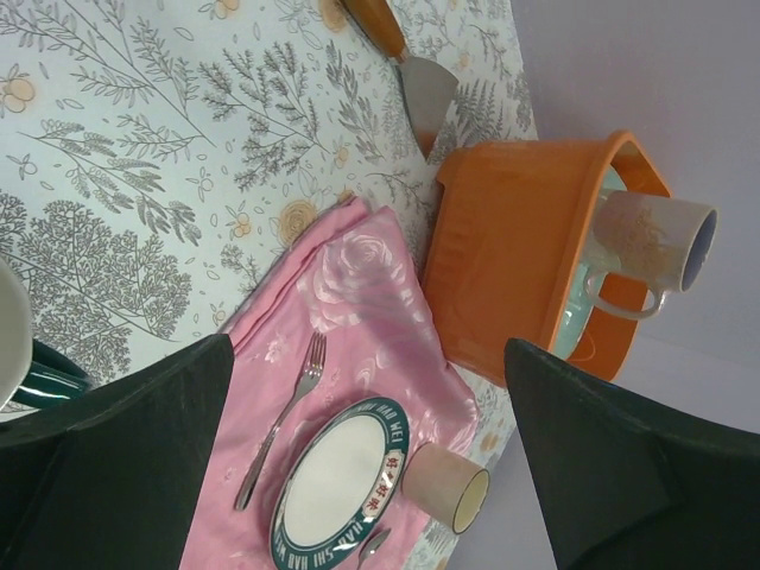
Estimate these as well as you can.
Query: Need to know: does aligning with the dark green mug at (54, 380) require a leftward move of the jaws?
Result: yes
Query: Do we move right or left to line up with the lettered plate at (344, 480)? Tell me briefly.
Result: It's left for the lettered plate.
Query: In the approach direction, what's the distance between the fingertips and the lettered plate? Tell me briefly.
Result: I'd say 80 millimetres.
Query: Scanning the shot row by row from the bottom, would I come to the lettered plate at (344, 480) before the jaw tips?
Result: Yes.
